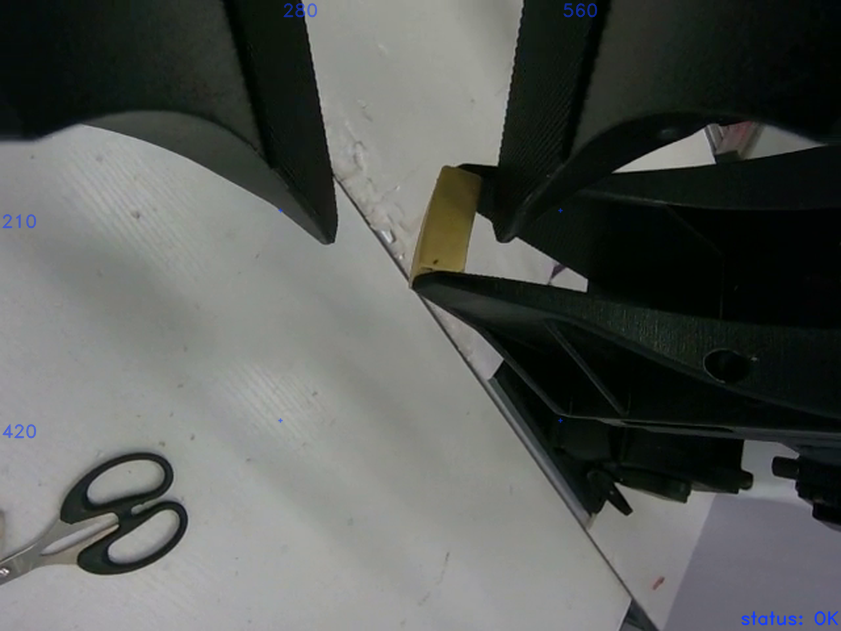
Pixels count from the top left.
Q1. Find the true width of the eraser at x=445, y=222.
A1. It's about 1.4 cm across.

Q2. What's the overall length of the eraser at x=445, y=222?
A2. 3.1 cm, roughly.

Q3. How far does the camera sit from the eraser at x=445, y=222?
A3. Its depth is about 14.3 cm.

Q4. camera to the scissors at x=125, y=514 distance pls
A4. The scissors at x=125, y=514 sits about 26.1 cm away.

